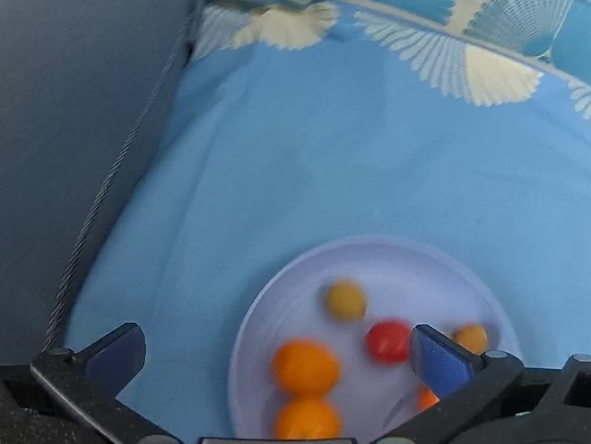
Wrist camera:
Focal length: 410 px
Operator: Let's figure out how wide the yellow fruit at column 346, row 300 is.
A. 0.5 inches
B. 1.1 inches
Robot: B
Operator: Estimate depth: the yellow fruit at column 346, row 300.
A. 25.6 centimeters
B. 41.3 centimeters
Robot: A
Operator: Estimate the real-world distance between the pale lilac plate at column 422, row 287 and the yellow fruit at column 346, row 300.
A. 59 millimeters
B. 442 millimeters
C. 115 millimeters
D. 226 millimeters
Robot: A
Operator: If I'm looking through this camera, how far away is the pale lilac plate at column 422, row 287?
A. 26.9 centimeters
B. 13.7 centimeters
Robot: A
